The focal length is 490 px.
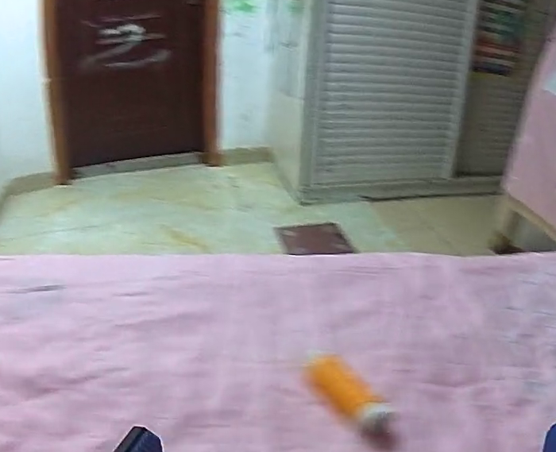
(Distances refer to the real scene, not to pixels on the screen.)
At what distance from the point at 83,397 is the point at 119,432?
0.112 feet

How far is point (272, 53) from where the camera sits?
7.665ft

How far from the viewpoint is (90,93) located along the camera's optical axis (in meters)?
2.366

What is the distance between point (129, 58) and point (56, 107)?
0.447 m

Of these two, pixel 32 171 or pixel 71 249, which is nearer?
pixel 71 249

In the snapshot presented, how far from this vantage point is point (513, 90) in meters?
2.243

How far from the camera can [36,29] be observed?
2.096 meters

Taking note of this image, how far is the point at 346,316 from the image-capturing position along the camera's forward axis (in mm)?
303

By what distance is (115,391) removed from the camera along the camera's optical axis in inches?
9.62

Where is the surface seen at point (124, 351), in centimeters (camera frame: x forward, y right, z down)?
(27.2, -9.2, 7.1)

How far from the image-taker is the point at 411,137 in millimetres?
2205

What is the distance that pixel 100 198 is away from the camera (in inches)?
90.51

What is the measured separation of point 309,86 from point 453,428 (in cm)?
189.2

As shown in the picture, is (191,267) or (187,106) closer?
(191,267)

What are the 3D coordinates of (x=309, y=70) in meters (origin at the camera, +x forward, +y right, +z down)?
(1.951, 0.114, -0.647)

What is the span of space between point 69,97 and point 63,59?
0.203 metres

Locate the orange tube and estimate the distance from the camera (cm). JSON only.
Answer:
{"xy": [349, 394], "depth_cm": 23.0}

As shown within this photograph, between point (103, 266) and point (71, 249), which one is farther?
point (71, 249)
